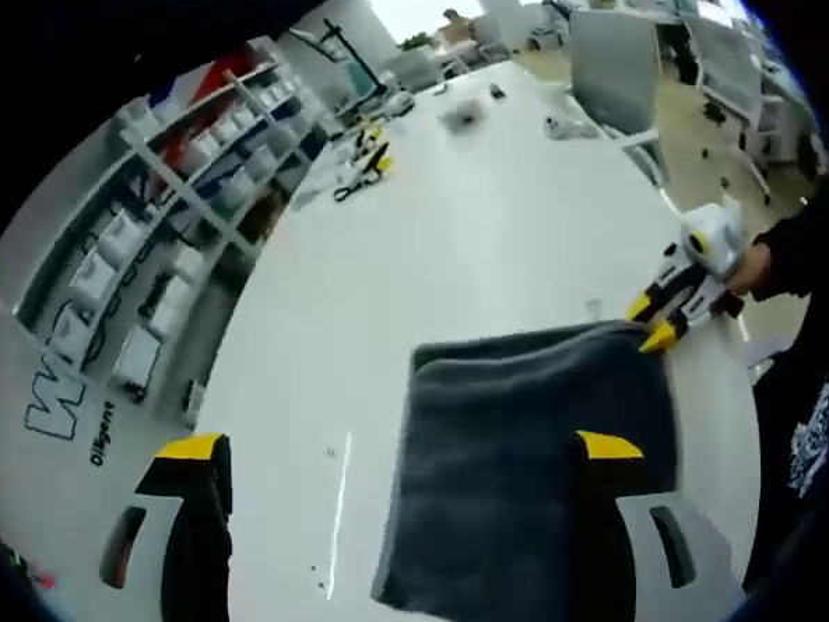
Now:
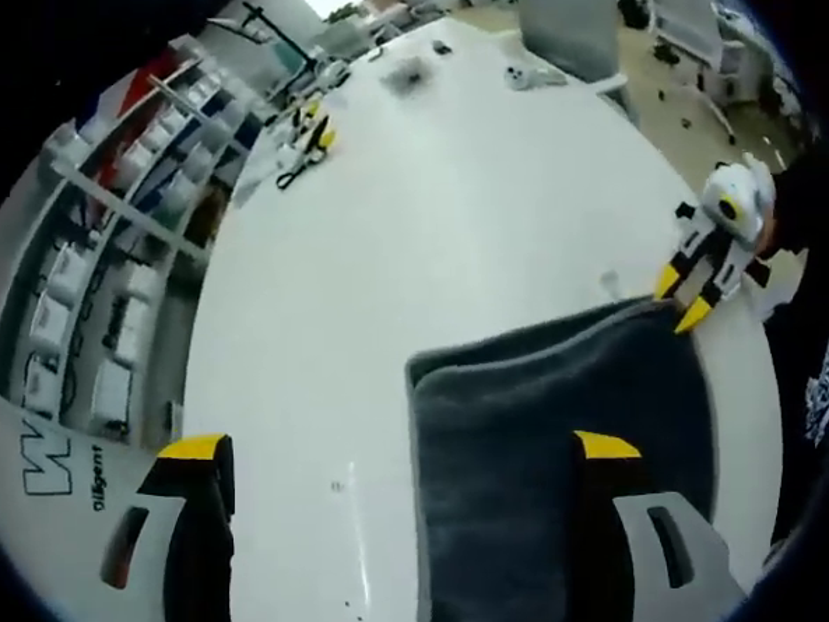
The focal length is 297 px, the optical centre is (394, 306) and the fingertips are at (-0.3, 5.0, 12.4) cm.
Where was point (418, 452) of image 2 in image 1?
[408, 428]
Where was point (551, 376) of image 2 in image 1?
[526, 377]
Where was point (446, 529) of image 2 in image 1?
[418, 503]
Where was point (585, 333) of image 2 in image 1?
[563, 343]
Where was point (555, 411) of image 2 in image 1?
[528, 408]
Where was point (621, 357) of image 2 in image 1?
[591, 366]
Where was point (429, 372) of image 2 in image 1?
[428, 362]
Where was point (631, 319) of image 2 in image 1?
[604, 335]
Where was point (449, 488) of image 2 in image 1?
[427, 465]
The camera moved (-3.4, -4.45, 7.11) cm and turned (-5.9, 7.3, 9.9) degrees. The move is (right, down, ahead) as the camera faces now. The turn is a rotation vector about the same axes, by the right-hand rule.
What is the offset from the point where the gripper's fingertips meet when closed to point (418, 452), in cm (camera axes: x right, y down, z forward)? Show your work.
In image 1: (408, 428)
Lens distortion: too large to triangulate
Depth: about 29.8 cm
Right of the camera: about 2.6 cm
Down from the camera: about 16.0 cm
From the fingertips = (right, down, depth) - fingertips = (2.6, 16.0, 29.8) - (-0.3, 5.0, 12.4) = (2.9, 11.0, 17.4) cm
If I closed now, would that point be between the fingertips? no
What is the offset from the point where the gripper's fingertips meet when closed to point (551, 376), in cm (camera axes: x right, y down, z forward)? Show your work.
In image 1: (526, 377)
Lens distortion: too large to triangulate
Depth: about 25.4 cm
Right of the camera: about 15.2 cm
Down from the camera: about 6.8 cm
From the fingertips = (right, down, depth) - fingertips = (15.2, 6.8, 25.4) - (-0.3, 5.0, 12.4) = (15.5, 1.8, 13.0) cm
If I closed now, would that point be between the fingertips? no
